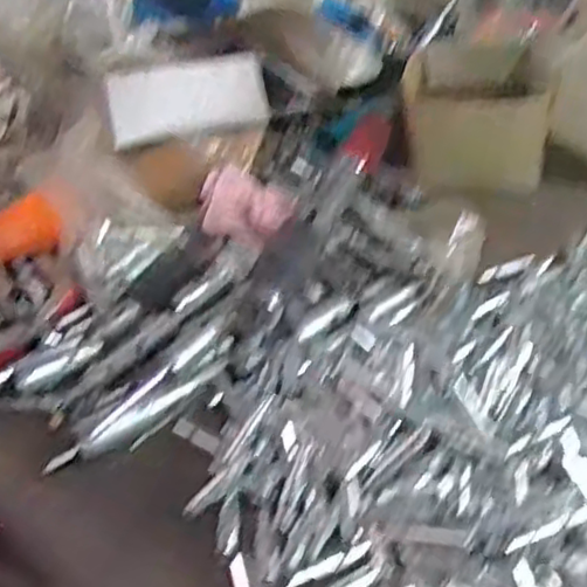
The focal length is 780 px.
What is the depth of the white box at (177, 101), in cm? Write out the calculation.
Edge pixels: (107, 114), (264, 85)
Physical size: about 14.2 cm
Apparent size = sqrt((264 - 107)^2 + (114 - 85)^2) = 160 px
Depth = focal length * physical size / apparent size = 780 * 14.2 / 160 = 69.2 cm
